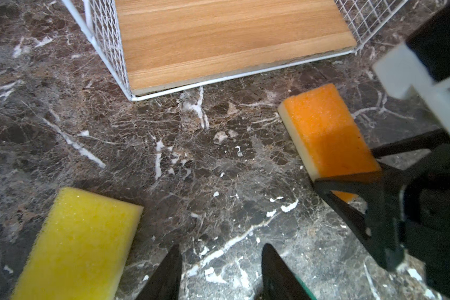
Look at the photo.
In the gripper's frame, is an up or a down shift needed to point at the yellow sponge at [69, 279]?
down

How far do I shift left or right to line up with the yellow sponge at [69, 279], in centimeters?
11.8 cm left

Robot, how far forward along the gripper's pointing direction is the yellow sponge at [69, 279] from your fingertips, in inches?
0.9 in

